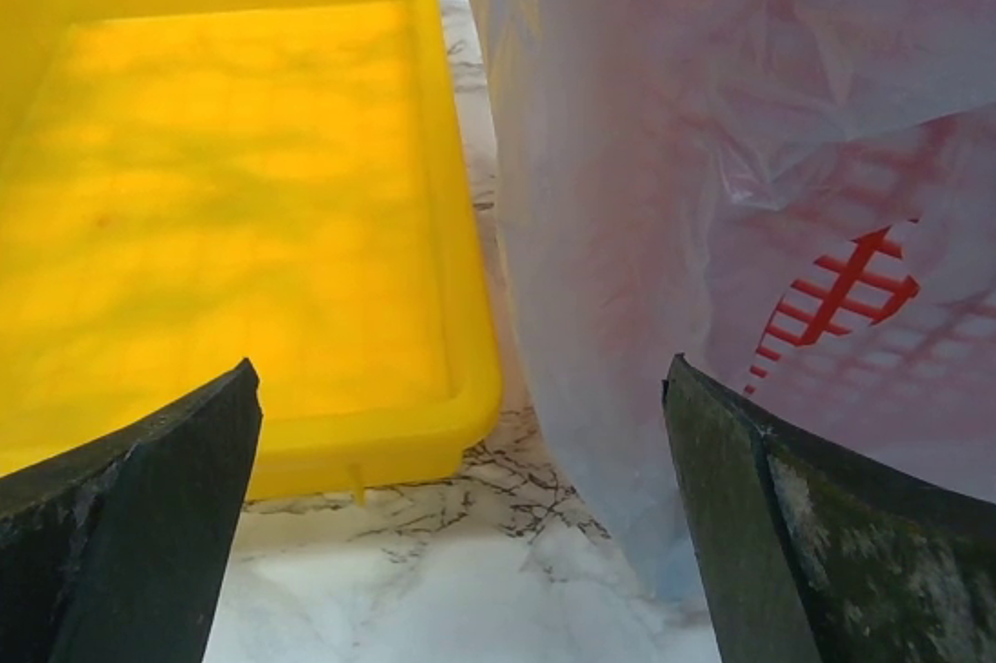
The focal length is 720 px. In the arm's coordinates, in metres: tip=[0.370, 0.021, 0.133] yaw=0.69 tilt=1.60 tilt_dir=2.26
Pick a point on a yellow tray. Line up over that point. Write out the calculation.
Yellow tray: at (182, 158)
Where the gripper would land: (468, 592)
Gap right in the picture ≈ -0.152 m
Gap up in the picture ≈ 0.221 m
Picture right, in the arm's axes = (cos(yaw), sin(yaw)) = (cos(0.69), sin(0.69)) = (0.771, 0.637)
Picture up, in the arm's axes = (-sin(yaw), cos(yaw)) = (-0.637, 0.771)
Move = gap right · picture right + gap up · picture up = -0.152 · (0.771, 0.637) + 0.221 · (-0.637, 0.771) = (-0.258, 0.074) m
Goal = tip + move = (0.370, 0.021) + (-0.258, 0.074) = (0.112, 0.095) m
Distance to move = √((-0.258)² + 0.074²) = 0.268 m
Already lined up (within 0.02 m)? 0.268 ≥ 0.02, so no
